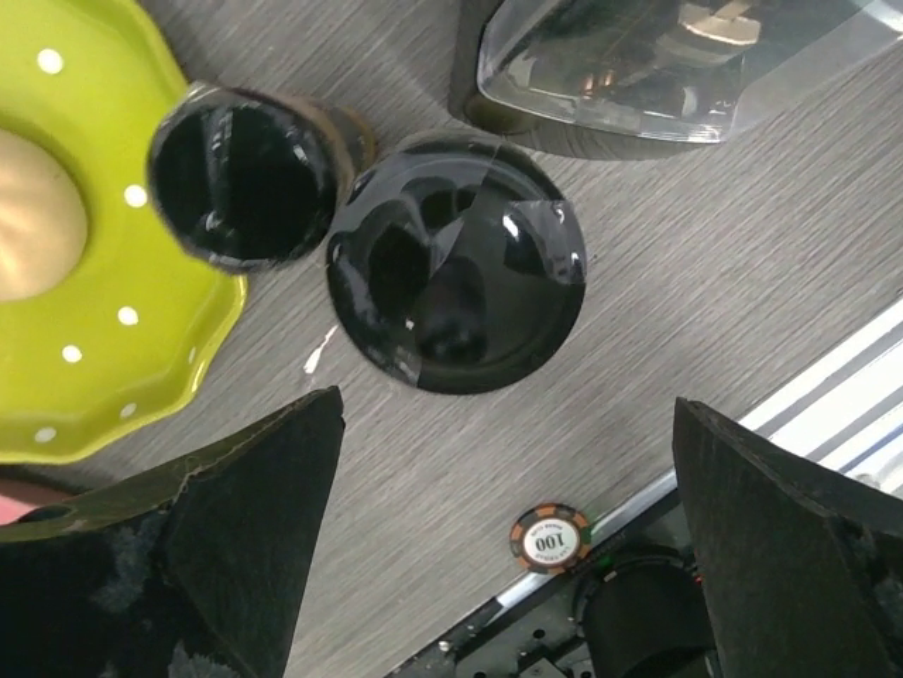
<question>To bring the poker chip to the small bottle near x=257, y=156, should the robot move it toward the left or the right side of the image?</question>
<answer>Left</answer>
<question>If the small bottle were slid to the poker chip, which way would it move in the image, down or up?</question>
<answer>Down</answer>
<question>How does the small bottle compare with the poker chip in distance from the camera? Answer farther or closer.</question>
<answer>Closer</answer>
